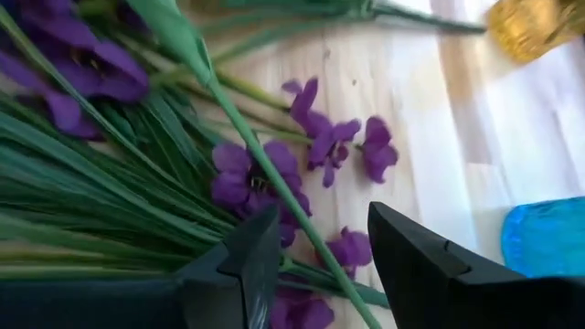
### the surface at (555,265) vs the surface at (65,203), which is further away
the surface at (555,265)

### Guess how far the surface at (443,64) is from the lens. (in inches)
8.7 in

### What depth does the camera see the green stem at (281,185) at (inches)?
4.9 in

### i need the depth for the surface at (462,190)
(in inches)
7.5 in

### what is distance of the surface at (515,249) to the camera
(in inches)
7.2 in

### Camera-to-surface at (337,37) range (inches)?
7.3 in

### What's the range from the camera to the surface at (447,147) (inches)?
7.7 in

